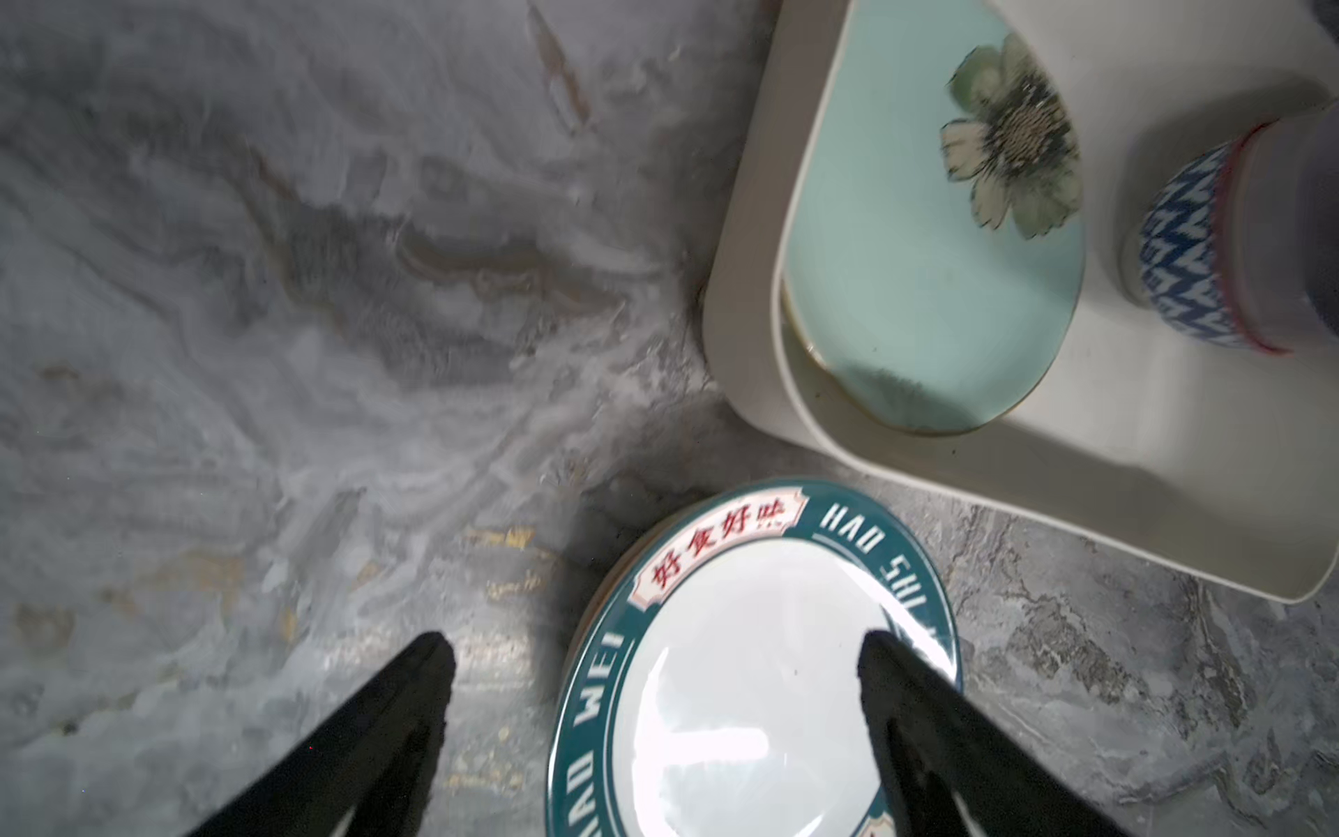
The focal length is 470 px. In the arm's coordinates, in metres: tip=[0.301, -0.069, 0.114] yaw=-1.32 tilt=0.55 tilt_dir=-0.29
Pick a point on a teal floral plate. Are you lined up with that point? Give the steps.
Teal floral plate: at (936, 234)
Going straight down, the gripper lands at: (576, 524)
Offset right in the picture ≈ 0.182 m
Offset up in the picture ≈ 0.127 m
Picture right, in the arm's axes = (cos(yaw), sin(yaw)) = (cos(-1.32), sin(-1.32)) = (0.248, -0.969)
Picture up, in the arm's axes = (-sin(yaw), cos(yaw)) = (0.969, 0.248)
Move = offset right × picture right + offset up × picture up = 0.182 × (0.248, -0.969) + 0.127 × (0.969, 0.248) = (0.168, -0.145) m
New position = tip + move = (0.301, -0.069) + (0.168, -0.145) = (0.469, -0.214) m
Distance to move = √(0.168² + (-0.145)²) = 0.222 m
Lined up (within 0.02 m)? 0.222 ≥ 0.02, so no
